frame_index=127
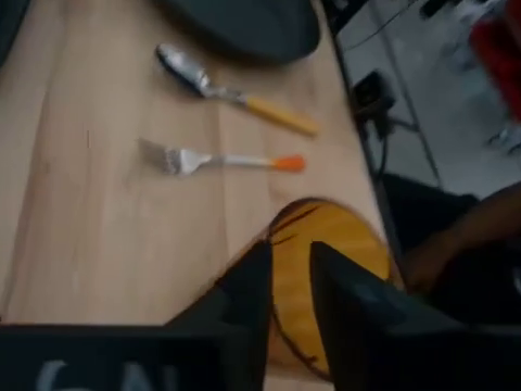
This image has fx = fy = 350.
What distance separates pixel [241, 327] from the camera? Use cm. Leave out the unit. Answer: 5.6
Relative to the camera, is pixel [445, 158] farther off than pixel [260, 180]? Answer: yes
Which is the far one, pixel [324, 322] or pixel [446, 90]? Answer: pixel [446, 90]
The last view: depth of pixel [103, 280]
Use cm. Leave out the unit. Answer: 20.9
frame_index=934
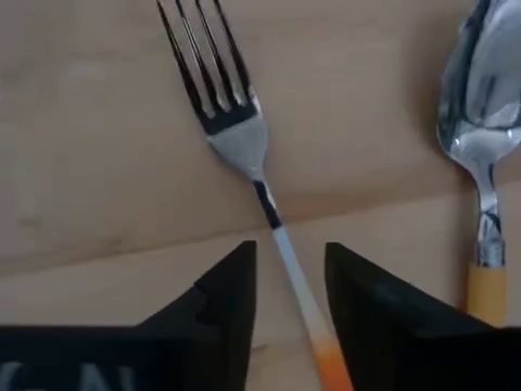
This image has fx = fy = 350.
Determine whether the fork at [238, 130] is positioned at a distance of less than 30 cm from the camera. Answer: yes
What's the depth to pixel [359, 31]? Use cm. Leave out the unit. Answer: 12.3
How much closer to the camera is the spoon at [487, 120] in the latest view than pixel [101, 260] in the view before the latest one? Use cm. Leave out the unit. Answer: 8.9
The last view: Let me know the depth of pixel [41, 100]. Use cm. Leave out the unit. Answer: 10.9
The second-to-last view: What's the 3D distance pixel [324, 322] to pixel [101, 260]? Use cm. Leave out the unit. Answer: 16.9
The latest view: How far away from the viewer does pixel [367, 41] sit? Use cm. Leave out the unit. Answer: 12.4
